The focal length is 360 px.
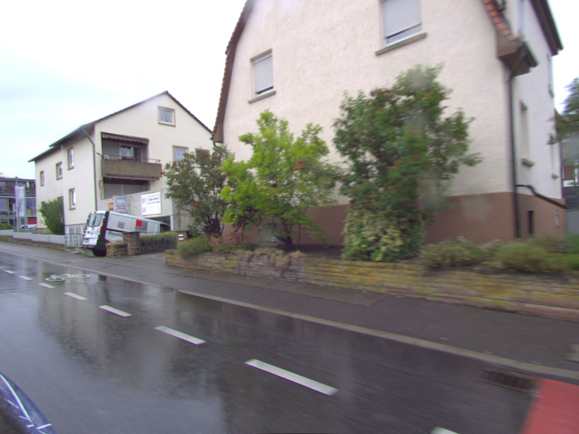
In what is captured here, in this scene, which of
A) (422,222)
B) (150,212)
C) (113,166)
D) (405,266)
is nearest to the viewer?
(405,266)

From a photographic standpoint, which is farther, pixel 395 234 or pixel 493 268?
pixel 395 234

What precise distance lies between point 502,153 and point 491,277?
124 inches

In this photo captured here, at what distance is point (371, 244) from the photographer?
6.66 m

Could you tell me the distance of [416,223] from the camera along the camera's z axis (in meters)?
6.76

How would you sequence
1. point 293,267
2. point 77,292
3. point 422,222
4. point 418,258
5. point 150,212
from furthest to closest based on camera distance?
point 77,292 → point 150,212 → point 293,267 → point 422,222 → point 418,258

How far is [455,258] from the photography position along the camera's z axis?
211 inches

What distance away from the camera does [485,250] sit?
18.4 feet

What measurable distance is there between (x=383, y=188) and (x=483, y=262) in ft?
7.19

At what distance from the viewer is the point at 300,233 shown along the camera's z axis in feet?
29.3

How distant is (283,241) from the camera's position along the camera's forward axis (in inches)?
363

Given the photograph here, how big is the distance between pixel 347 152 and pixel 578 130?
4.18m

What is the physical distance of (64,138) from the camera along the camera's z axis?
2466 cm

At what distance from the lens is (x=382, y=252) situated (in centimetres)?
643

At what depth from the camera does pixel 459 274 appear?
5362mm

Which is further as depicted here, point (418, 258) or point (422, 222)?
point (422, 222)

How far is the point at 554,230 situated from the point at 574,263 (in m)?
1.65

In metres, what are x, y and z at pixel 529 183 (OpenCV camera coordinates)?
(4.72, -0.64, 6.92)

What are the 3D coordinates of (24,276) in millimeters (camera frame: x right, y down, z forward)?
(-7404, 1632, 10347)

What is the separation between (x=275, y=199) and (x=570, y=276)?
586 centimetres

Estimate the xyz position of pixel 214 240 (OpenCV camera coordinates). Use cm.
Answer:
(-196, 60, 960)

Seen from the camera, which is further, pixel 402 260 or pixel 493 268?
pixel 402 260

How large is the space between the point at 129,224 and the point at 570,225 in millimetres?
15639
